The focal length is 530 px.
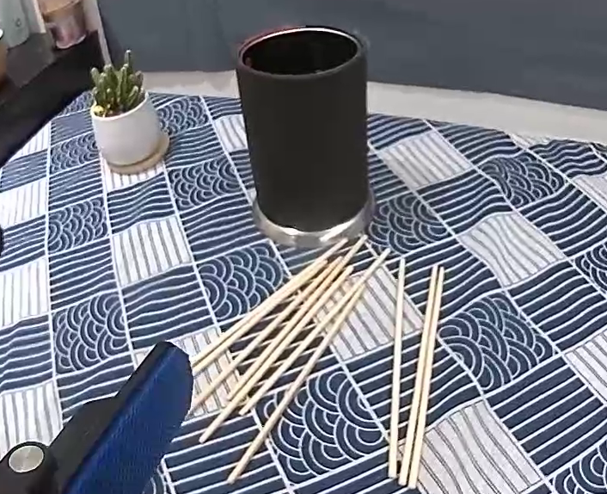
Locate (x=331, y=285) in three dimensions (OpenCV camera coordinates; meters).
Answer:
(0.023, 0.032, 0.445)

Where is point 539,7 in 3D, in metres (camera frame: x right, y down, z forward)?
(0.263, -0.274, 0.516)

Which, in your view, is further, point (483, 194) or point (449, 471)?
point (483, 194)

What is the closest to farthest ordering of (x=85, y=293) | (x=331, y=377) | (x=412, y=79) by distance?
(x=331, y=377) → (x=85, y=293) → (x=412, y=79)

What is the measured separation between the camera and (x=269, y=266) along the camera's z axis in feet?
1.539

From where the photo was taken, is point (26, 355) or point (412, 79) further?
point (412, 79)

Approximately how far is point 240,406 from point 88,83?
24.91 inches

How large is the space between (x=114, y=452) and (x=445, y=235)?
0.423 meters

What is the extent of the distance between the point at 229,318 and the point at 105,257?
0.156 metres

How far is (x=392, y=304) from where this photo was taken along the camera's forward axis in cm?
42.4

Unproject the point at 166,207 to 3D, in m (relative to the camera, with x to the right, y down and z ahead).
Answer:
(-0.144, -0.038, 0.541)

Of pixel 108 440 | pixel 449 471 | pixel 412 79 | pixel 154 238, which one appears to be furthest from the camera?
pixel 412 79

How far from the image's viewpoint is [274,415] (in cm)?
36.0

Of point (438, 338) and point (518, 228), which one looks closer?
point (438, 338)

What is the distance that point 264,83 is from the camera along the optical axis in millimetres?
384

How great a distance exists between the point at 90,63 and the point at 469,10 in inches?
23.15

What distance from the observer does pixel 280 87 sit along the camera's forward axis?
1.249ft

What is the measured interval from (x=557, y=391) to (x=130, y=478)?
0.340 m

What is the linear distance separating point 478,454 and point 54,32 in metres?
0.795

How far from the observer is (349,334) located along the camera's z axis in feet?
1.339

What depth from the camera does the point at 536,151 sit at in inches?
21.23

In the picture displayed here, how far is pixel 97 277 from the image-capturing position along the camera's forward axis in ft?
1.565

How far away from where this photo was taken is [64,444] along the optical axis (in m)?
0.080
